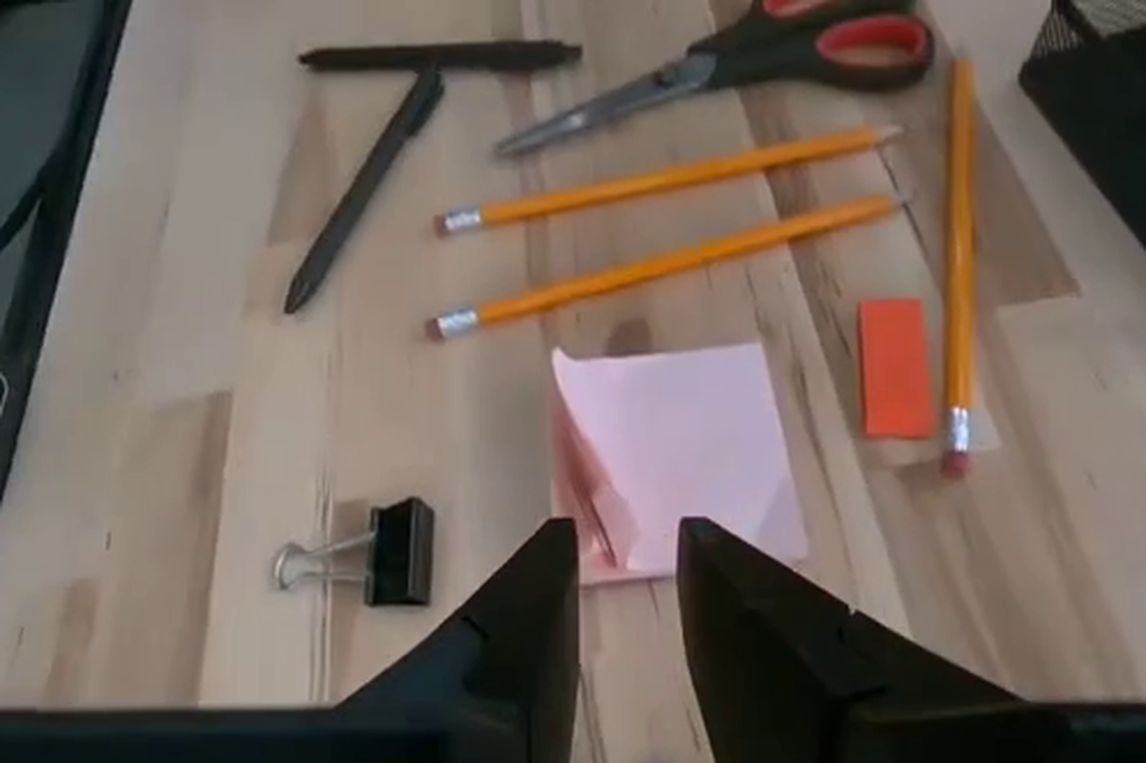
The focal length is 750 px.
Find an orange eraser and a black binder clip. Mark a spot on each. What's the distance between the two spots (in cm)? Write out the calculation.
Orange eraser: at (893, 365), depth ≈ 24.5 cm
Black binder clip: at (393, 554), depth ≈ 24.1 cm
Gap in the image plane ≈ 17.4 cm
Depth gap = 24.5 − 24.1 = 0.4 cm
Distance = √(gap in the image plane² + depth gap²) = √(17.4² + 0.4²) = 17.4 cm
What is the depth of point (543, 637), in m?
0.069
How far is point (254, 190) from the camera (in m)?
0.343
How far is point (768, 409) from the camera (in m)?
0.246
